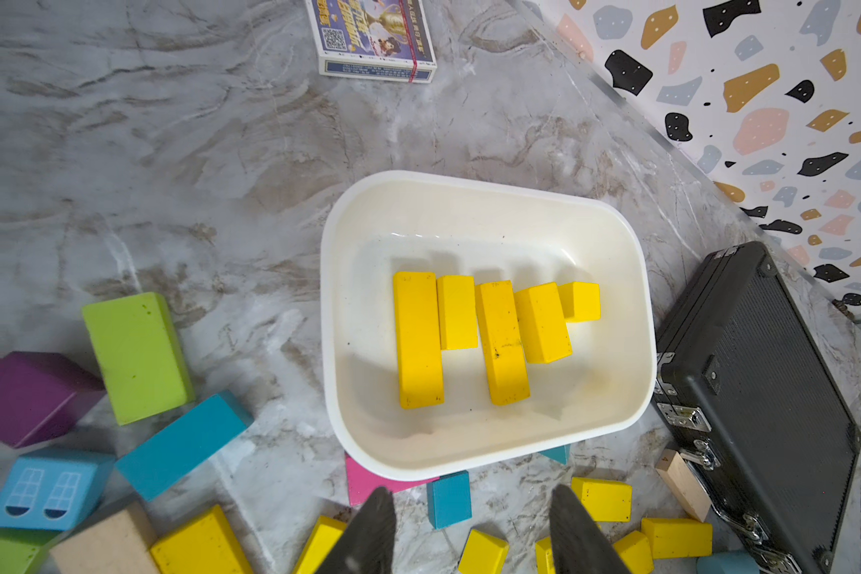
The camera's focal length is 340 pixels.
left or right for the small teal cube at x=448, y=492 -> left
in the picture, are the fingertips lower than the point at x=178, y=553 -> no
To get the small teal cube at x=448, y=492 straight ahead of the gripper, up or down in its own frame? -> down
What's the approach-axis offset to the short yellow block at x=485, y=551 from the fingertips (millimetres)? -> 82 millimetres
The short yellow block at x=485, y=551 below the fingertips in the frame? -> yes
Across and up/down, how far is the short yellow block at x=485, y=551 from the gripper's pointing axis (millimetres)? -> 8 millimetres right and 165 millimetres down
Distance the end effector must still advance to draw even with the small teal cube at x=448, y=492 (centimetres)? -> 9.4 centimetres
